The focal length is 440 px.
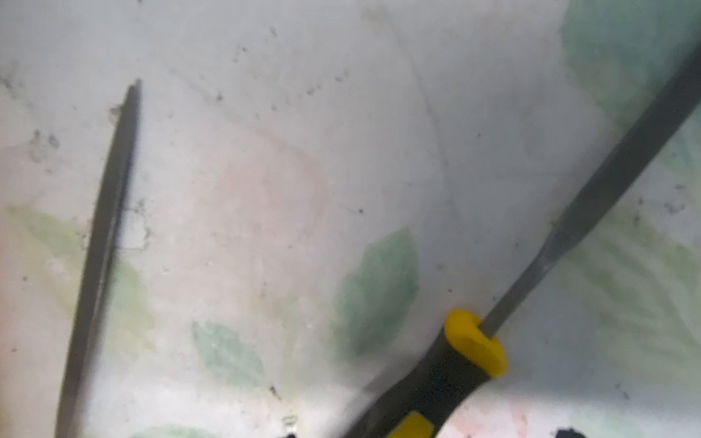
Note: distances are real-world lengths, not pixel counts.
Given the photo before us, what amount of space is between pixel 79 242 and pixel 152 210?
21mm

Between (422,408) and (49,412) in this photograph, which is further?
(49,412)

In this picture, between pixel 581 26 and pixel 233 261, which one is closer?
pixel 581 26

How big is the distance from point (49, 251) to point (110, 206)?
0.067 feet

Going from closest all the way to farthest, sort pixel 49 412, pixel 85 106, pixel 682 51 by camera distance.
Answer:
pixel 682 51, pixel 85 106, pixel 49 412

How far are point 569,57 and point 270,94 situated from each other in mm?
66

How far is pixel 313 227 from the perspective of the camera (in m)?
0.109

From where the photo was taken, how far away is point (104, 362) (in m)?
0.128

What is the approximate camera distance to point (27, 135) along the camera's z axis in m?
0.114

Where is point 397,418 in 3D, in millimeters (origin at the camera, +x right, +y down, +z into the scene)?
(12, 43, 105)

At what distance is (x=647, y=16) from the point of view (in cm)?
8.4

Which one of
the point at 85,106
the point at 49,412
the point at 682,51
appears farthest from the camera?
the point at 49,412

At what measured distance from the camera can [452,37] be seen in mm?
92

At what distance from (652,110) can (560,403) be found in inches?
2.79

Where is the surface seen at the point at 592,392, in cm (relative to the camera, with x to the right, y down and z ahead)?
(6.2, 4.1, 10.8)

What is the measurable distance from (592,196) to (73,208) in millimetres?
123

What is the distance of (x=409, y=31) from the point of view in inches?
3.67

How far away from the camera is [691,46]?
84 mm

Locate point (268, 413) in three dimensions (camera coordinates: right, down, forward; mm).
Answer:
(-20, 47, 124)

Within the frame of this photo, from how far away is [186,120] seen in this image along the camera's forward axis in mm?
107

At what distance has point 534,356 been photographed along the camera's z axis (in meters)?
0.108

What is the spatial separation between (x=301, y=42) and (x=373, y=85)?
0.058 ft
